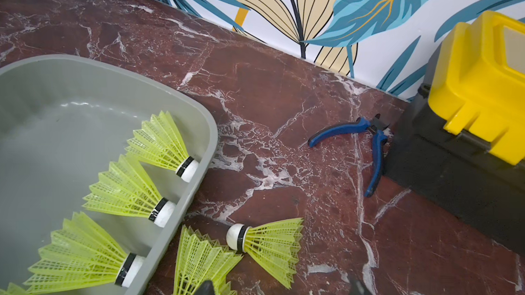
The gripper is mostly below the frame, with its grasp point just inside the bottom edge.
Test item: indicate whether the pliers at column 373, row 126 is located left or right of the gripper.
right

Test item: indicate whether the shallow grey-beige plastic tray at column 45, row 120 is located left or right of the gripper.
left

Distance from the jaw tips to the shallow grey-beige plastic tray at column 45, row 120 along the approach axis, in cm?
roughly 22.2 cm

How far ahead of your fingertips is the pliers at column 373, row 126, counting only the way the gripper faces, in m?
roughly 0.301 m

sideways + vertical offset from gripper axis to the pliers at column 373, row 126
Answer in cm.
right by 14.8 cm, down by 4.0 cm

